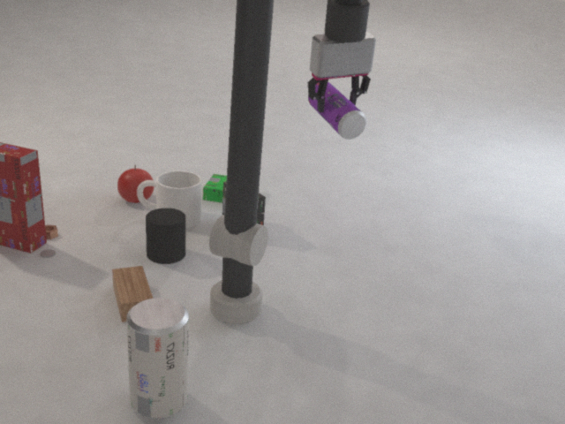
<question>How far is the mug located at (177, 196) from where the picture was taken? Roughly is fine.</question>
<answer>About 111 centimetres.</answer>
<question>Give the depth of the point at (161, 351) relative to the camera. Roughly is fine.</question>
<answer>It's 68 centimetres away.</answer>
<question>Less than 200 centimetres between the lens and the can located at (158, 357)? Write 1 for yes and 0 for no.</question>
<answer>1</answer>
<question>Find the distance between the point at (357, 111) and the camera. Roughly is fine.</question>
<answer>107 centimetres or so.</answer>
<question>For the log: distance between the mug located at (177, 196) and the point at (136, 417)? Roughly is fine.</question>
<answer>approx 46 centimetres</answer>
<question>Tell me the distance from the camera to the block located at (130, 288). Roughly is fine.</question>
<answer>About 91 centimetres.</answer>
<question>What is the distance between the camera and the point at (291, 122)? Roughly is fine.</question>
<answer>172 centimetres.</answer>
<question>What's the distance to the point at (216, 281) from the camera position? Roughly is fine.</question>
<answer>99 centimetres.</answer>
